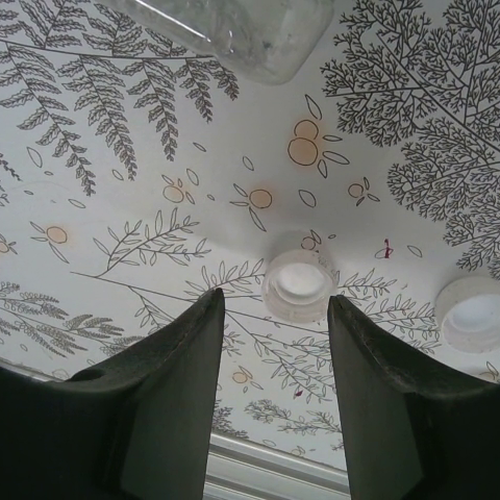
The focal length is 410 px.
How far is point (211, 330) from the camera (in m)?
0.120
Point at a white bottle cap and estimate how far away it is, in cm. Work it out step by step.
Location: (478, 317)
Edge pixels: (459, 279), (495, 349)
Span in the image = √((495 − 459)² + (349 − 279)²) = 79 px
True span ≈ 3.3 cm
Depth = focal length × true span / span in the image = 410 × 3.3 / 79 = 17.1 cm
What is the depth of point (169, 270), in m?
0.176
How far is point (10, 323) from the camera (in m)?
0.199
